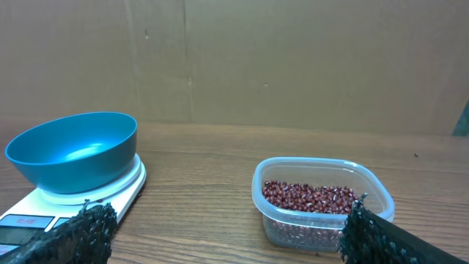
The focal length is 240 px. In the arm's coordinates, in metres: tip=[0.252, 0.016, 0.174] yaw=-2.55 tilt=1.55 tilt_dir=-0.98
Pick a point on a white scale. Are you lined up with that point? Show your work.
White scale: at (46, 208)
Spot straight below the gripper: below the picture
Gap right in the picture ≈ -0.251 m
Gap up in the picture ≈ 0.171 m
Picture right, in the arm's axes = (cos(yaw), sin(yaw)) = (cos(-2.55), sin(-2.55)) = (-0.830, -0.558)
Picture up, in the arm's axes = (-sin(yaw), cos(yaw)) = (0.558, -0.830)
Move = gap right × picture right + gap up × picture up = -0.251 × (-0.830, -0.558) + 0.171 × (0.558, -0.830) = (0.304, -0.002) m
Goal = tip + move = (0.252, 0.016) + (0.304, -0.002) = (0.556, 0.014) m
Distance to move = √(0.304² + (-0.002)²) = 0.304 m
Lined up (within 0.02 m)? 0.304 ≥ 0.02, so no
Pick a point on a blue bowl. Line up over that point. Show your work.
Blue bowl: at (51, 152)
Spot straight below the gripper: below the picture
Gap right in the picture ≈ -0.294 m
Gap up in the picture ≈ 0.259 m
Picture right, in the arm's axes = (cos(yaw), sin(yaw)) = (cos(-2.55), sin(-2.55)) = (-0.830, -0.558)
Picture up, in the arm's axes = (-sin(yaw), cos(yaw)) = (0.558, -0.830)
Move = gap right × picture right + gap up × picture up = -0.294 × (-0.830, -0.558) + 0.259 × (0.558, -0.830) = (0.389, -0.051) m
Goal = tip + move = (0.252, 0.016) + (0.389, -0.051) = (0.641, -0.035) m
Distance to move = √(0.389² + (-0.051)²) = 0.392 m
Lined up before the move (within 0.02 m)? 0.392 ≥ 0.02, so no
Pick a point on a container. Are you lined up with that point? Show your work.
Container: at (303, 230)
Spot straight below the gripper: below the picture
Gap right in the picture ≈ 0.079 m
Gap up in the picture ≈ 0.116 m
Picture right, in the arm's axes = (cos(yaw), sin(yaw)) = (cos(-2.55), sin(-2.55)) = (-0.830, -0.558)
Picture up, in the arm's axes = (-sin(yaw), cos(yaw)) = (0.558, -0.830)
Move = gap right × picture right + gap up × picture up = 0.079 × (-0.830, -0.558) + 0.116 × (0.558, -0.830) = (-0.001, -0.140) m
Goal = tip + move = (0.252, 0.016) + (-0.001, -0.140) = (0.251, -0.124) m
Distance to move = √((-0.001)² + (-0.140)²) = 0.140 m
Lined up (within 0.02 m)? 0.140 ≥ 0.02, so no
